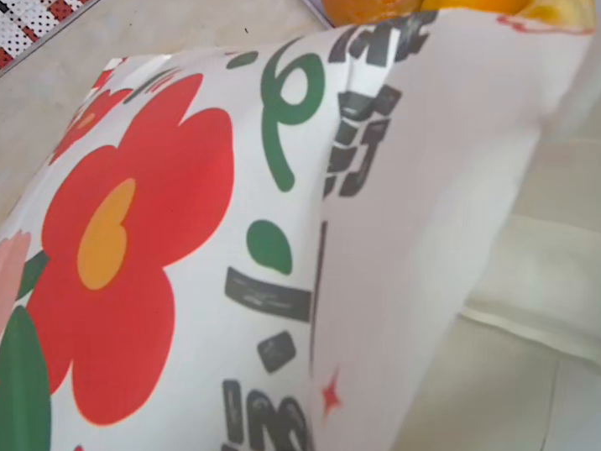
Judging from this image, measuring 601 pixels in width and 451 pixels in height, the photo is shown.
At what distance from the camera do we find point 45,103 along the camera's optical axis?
0.492 m

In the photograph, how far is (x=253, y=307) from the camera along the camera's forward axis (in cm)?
11.3

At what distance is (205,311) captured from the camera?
120mm

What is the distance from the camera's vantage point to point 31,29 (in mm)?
577

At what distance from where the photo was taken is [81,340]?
14.1 centimetres

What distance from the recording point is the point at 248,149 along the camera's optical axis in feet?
0.419

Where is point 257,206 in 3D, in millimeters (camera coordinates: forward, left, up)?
(120, 9, 4)

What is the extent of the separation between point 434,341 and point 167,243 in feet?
0.248

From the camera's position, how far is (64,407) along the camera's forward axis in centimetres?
13.7

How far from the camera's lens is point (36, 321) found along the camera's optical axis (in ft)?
0.515

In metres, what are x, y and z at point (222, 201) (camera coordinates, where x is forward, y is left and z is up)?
(0.127, 0.017, 0.006)

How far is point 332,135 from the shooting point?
0.114 m

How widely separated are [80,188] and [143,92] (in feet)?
0.108

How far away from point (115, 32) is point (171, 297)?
0.429 meters

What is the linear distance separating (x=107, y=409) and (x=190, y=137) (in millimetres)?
61

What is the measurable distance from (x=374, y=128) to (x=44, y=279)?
0.107 m

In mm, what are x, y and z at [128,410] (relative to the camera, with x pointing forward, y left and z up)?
(124, 36, -35)
